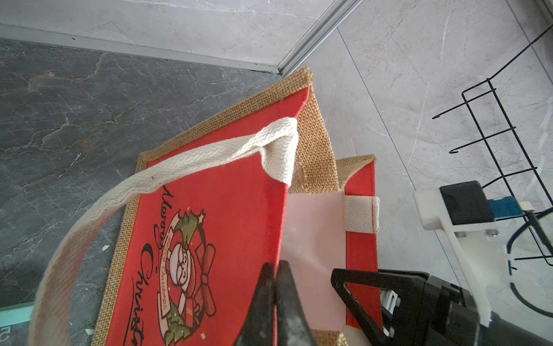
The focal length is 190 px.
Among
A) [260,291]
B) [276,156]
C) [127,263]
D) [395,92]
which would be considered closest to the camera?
[260,291]

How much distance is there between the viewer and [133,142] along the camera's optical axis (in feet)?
0.932

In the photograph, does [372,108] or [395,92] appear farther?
[372,108]

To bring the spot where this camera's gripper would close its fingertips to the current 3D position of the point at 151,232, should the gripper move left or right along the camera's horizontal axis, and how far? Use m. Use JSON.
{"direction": "left", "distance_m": 0.120}

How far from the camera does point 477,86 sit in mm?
378

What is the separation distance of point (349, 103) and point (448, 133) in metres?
0.229

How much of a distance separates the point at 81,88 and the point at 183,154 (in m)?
0.285

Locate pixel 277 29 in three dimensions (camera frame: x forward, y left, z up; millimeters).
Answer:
(473, -4, 313)

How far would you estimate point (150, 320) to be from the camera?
0.150 metres

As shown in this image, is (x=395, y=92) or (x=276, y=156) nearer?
(x=276, y=156)

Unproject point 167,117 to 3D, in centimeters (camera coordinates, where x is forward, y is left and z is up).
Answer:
(32.9, 18.5, 7.7)

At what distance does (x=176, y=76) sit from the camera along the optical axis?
36.6cm

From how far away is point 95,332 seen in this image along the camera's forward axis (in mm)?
197

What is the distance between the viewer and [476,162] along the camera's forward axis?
1.320 feet

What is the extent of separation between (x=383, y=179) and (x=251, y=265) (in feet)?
1.697

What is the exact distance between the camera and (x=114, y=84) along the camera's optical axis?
294mm

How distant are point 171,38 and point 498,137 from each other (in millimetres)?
653

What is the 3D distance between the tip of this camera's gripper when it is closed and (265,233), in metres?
0.019

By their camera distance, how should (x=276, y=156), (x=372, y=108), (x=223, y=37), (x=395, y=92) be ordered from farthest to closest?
(x=372, y=108)
(x=395, y=92)
(x=223, y=37)
(x=276, y=156)

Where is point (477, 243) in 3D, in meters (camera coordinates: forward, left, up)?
(0.134, -0.141, -0.051)

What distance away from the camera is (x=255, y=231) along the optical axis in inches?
4.18

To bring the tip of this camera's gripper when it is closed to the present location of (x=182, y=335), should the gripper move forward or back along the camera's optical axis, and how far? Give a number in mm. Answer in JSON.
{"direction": "forward", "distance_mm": 26}

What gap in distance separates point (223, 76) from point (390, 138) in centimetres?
43.2

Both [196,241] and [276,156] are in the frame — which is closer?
[276,156]

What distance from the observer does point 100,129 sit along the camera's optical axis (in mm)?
263

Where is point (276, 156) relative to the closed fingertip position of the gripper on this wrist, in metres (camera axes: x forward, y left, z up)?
(0.004, 0.000, 0.055)

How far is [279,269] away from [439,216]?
0.441 ft
